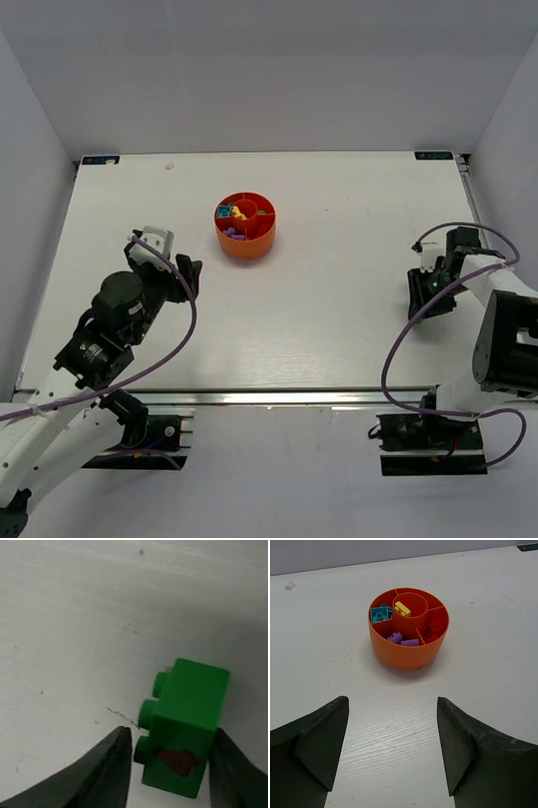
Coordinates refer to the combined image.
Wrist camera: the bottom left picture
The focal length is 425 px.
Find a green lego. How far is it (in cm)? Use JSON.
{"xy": [185, 726], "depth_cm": 12.4}
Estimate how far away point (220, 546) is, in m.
0.12
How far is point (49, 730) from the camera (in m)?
0.18
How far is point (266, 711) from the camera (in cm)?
15.2
